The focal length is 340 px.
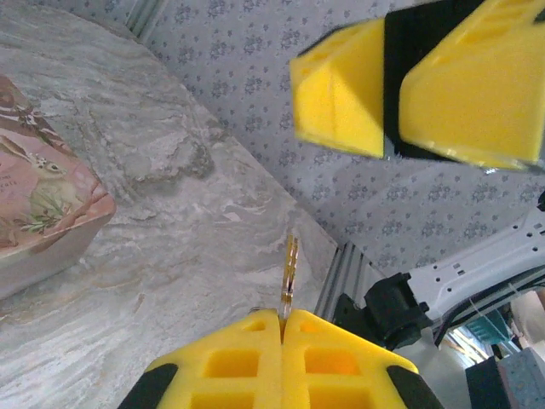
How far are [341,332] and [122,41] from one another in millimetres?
797

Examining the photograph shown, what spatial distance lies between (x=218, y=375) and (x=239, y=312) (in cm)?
37.3

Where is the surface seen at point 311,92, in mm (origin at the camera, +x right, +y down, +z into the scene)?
(11, -37, 111)

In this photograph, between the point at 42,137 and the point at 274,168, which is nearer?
the point at 42,137

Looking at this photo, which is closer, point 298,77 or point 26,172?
point 298,77

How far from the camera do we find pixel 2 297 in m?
0.26

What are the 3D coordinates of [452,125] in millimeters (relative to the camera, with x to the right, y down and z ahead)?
(44, -20, 83)

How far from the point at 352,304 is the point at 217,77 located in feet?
1.94

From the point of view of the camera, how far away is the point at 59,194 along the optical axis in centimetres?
26.5

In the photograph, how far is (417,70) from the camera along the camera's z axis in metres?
0.08

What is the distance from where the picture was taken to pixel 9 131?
0.27m

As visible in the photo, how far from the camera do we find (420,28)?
14.3 centimetres

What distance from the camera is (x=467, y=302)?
75.6cm

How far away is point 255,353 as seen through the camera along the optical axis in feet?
0.23

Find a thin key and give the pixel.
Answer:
[290,271]

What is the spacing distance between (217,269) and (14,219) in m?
0.26

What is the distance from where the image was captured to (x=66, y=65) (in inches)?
20.43

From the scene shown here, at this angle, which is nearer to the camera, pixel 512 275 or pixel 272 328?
pixel 272 328
